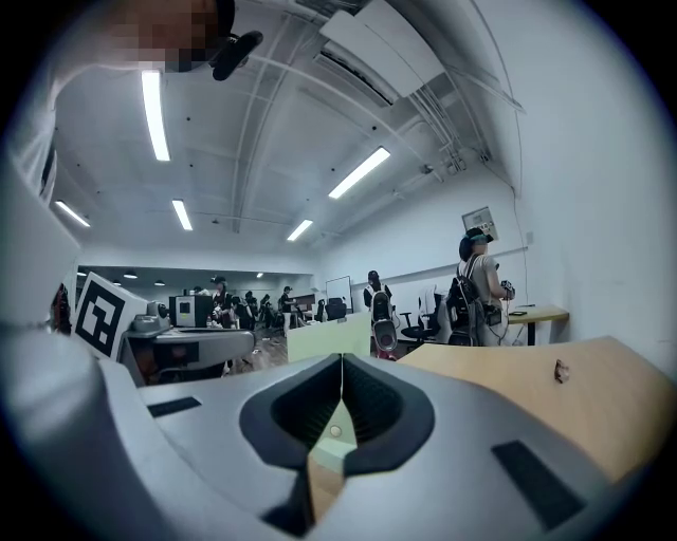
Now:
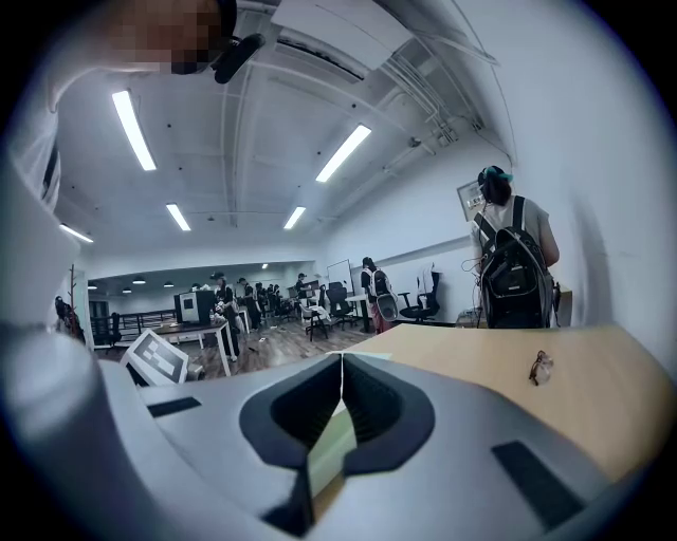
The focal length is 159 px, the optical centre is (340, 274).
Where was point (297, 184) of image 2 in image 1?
[306, 197]
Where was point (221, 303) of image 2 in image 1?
[218, 309]
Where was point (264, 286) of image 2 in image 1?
[256, 296]
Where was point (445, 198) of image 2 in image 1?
[449, 223]
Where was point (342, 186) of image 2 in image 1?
[349, 204]
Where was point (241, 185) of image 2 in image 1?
[251, 191]
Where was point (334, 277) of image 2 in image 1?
[333, 292]
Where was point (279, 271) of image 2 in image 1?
[273, 281]
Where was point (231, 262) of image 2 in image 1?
[227, 268]
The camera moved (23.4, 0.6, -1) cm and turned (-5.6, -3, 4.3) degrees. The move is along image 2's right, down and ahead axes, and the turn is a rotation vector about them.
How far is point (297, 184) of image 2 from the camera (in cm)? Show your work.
In image 1: (306, 197)
Lens distortion: too large to triangulate
Estimated depth ≈ 340.4 cm
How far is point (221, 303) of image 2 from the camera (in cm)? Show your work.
In image 1: (218, 309)
Lens distortion: too large to triangulate
Estimated depth ≈ 236.0 cm
